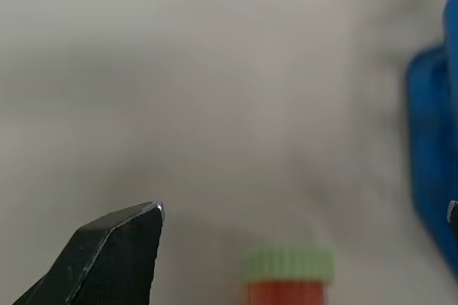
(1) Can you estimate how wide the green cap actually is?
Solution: Roughly 1.0 cm.
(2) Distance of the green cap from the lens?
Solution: Roughly 13.4 cm.
